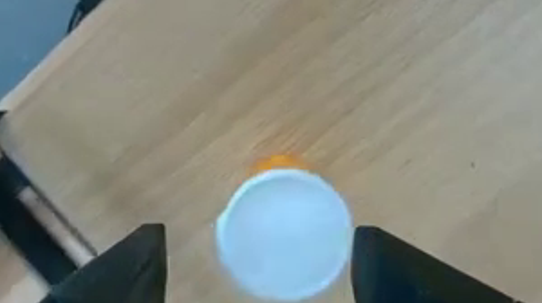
Looking at the orange bottle near 280,237, how wide is it?
a) 0.012m b) 0.027m c) 0.006m d) 0.003m

b

At what distance from the camera does the orange bottle near 280,237 appear?
a) 0.117m b) 0.069m

a

How far away does the shelf near 503,40 sit from the point where this was shot?
a) 0.167m b) 0.328m

a

